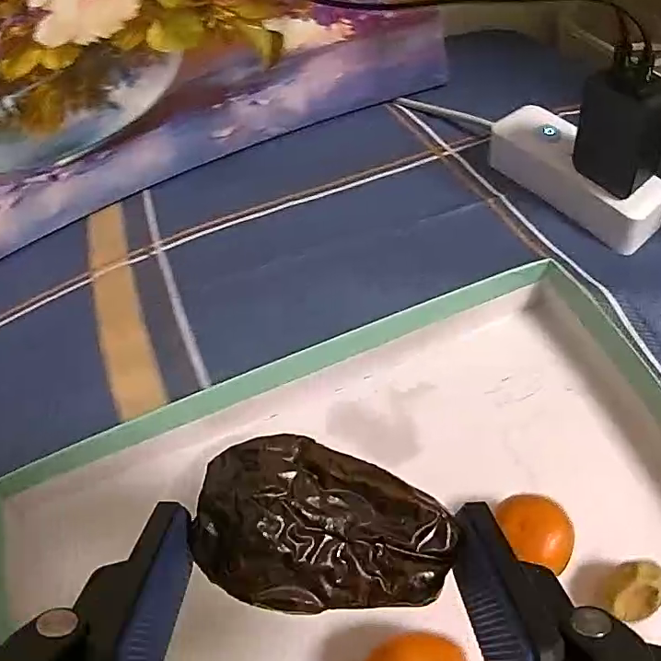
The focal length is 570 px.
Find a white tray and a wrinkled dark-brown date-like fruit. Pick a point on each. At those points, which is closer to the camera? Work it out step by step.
White tray: pixel (491, 390), depth ≈ 25.0 cm
Wrinkled dark-brown date-like fruit: pixel (301, 527), depth ≈ 10.4 cm
Depths: 10.4 < 25.0
Closer to the camera: wrinkled dark-brown date-like fruit
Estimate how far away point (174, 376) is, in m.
0.28
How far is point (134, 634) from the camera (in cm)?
7.9
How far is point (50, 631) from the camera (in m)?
0.07
